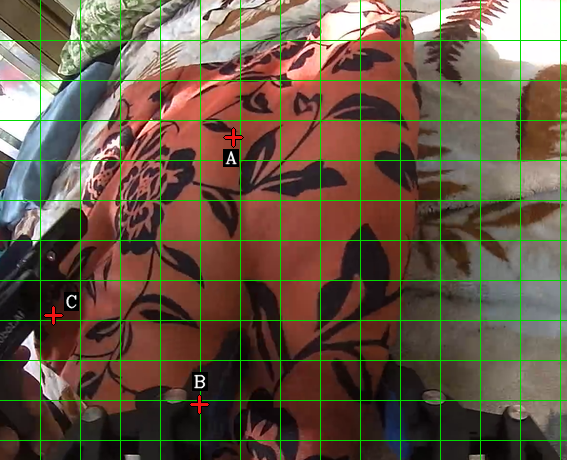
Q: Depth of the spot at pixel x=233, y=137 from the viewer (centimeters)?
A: 14.5 centimeters
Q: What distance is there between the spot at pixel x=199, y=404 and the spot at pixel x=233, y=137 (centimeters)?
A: 12.1 centimeters
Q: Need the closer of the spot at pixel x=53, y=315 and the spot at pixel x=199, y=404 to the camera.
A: the spot at pixel x=199, y=404
